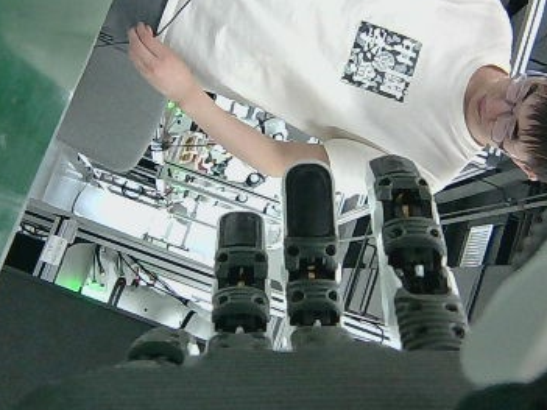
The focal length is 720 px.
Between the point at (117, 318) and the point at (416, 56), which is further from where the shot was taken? the point at (416, 56)
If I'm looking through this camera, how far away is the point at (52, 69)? ~20.4 cm
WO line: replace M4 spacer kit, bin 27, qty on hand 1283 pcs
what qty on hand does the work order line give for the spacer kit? 1283 pcs
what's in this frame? A view past grey and black robot fingers toward a person in glasses and a white T-shirt, with metal framing and bright lights behind them.
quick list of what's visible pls Robot fingers, a person wearing glasses and a white T-shirt, metal framing, cables, and a green surface at the upper left.
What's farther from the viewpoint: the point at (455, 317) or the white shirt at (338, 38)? the white shirt at (338, 38)
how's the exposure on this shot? The bright areas in the background are blown out, while the bottom of the frame is dark.
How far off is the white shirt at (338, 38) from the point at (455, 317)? ~114.7 cm
